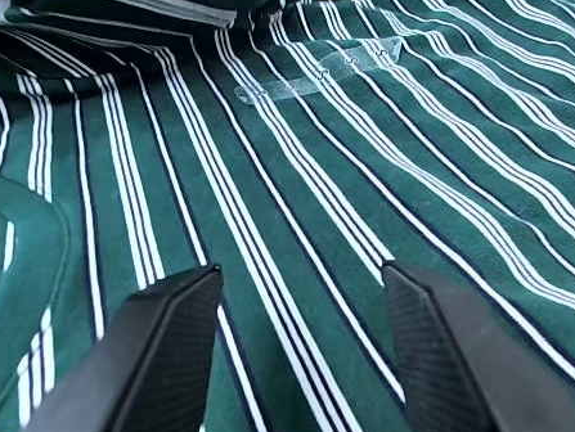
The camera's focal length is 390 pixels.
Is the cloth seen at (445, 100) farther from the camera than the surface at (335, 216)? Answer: Yes
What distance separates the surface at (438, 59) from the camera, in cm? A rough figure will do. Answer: 22 centimetres
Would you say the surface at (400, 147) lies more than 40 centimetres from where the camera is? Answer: No
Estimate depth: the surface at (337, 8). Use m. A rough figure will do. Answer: 0.27 metres
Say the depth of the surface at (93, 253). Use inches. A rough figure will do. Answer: 6 inches
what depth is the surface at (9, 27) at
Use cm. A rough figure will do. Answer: 22 centimetres
